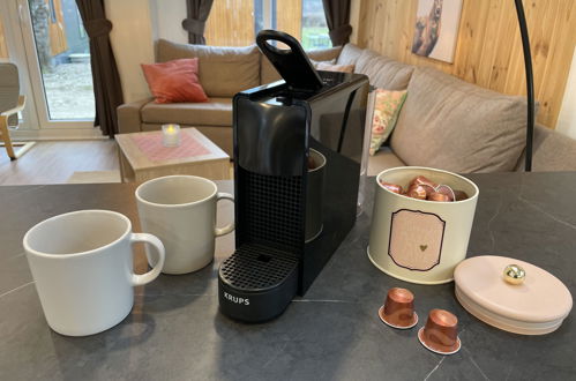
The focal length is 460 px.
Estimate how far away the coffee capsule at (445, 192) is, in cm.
70.6
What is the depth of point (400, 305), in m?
0.61
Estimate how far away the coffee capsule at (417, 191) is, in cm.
69.9
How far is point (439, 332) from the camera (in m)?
0.57
